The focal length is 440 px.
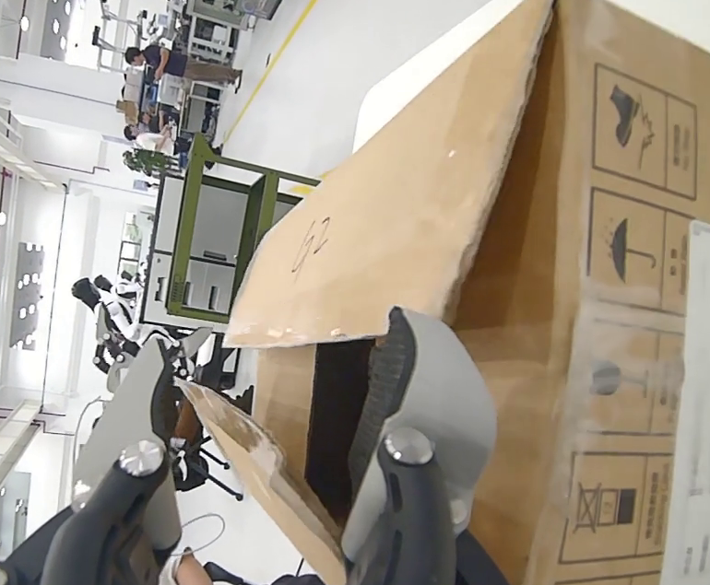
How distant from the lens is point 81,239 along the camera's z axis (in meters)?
5.67

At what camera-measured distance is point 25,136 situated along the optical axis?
17.813 feet

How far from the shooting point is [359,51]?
2.38m

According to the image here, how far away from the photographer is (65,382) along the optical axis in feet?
18.65

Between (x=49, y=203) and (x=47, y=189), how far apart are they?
19.1cm

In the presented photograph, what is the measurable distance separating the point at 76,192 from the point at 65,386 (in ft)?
9.40

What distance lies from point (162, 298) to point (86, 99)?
425.9 centimetres

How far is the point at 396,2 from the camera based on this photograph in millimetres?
2098

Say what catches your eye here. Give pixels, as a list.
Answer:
- box [643, 393]

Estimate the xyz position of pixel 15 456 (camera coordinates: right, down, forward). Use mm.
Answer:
(-4893, 2342, 5177)

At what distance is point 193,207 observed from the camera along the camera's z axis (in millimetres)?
1629

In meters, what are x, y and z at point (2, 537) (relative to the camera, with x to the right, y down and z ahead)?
(-5.054, 3.535, 4.950)

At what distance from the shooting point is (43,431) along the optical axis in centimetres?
540.2

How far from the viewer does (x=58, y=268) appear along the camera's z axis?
5.62 meters
